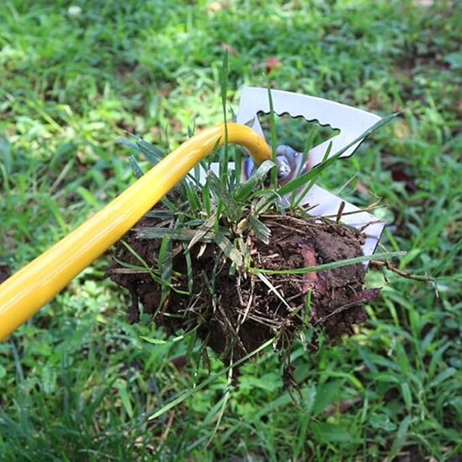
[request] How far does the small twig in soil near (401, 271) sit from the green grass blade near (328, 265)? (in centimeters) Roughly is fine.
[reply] 8 cm
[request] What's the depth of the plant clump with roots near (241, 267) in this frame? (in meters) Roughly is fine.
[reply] 0.63 m
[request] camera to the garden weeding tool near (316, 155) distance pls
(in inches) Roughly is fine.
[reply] 29 in
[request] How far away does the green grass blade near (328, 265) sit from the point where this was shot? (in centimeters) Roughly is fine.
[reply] 63 cm
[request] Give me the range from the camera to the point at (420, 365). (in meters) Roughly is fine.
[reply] 0.90 m
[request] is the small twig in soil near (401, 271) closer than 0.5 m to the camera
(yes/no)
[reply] no
